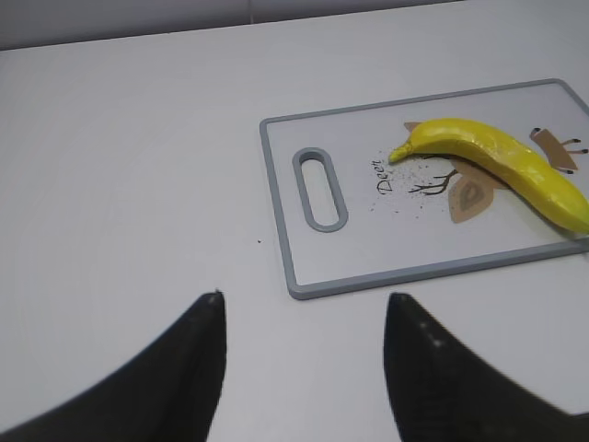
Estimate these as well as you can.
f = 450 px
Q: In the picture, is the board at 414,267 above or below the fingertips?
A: In the picture, the board at 414,267 is above the fingertips.
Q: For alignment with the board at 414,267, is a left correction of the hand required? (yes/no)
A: no
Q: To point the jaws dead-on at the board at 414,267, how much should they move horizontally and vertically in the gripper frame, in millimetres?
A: It's 93 millimetres to the right and 102 millimetres down.
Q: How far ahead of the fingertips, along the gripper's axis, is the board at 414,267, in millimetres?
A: 226 millimetres in the pointing direction.
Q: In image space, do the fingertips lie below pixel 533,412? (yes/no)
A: No.
